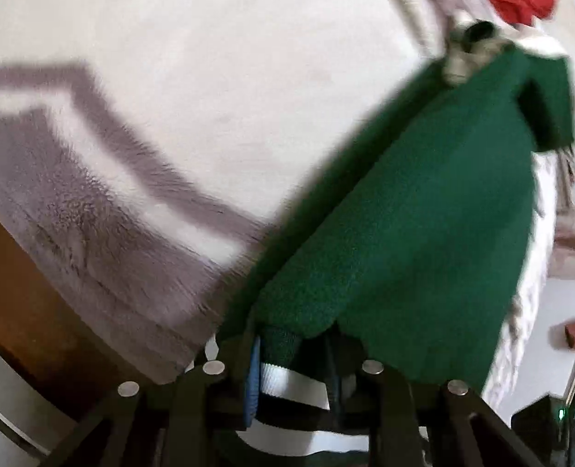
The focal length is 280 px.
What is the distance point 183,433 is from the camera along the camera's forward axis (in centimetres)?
5.3

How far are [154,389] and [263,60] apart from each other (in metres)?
0.184

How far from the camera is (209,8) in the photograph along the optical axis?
0.141 m

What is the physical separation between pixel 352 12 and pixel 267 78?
132mm

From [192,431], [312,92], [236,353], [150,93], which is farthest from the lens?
[312,92]

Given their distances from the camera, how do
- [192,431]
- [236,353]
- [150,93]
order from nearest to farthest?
1. [192,431]
2. [236,353]
3. [150,93]

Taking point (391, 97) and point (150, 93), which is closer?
point (150, 93)

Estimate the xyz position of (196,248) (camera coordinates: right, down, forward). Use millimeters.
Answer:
(-50, 8, 150)

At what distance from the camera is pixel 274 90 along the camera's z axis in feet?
0.534

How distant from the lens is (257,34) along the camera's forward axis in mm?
156

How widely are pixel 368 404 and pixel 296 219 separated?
11.8 cm

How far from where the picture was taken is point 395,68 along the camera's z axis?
215mm

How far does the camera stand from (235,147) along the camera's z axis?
0.501 ft

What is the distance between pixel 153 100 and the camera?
0.131m

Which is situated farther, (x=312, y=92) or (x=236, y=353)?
(x=312, y=92)

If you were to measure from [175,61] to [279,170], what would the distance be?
93mm

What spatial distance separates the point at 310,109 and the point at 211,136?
6.9 cm

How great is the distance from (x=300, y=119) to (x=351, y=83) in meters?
0.061

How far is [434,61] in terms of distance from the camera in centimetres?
23.3

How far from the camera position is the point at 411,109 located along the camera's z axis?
0.696 ft

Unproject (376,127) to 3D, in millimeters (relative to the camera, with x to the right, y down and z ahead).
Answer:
(68, -81, 198)

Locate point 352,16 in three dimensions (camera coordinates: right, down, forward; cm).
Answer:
(5.8, -19.5, 19.6)

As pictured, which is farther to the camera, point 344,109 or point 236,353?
point 344,109
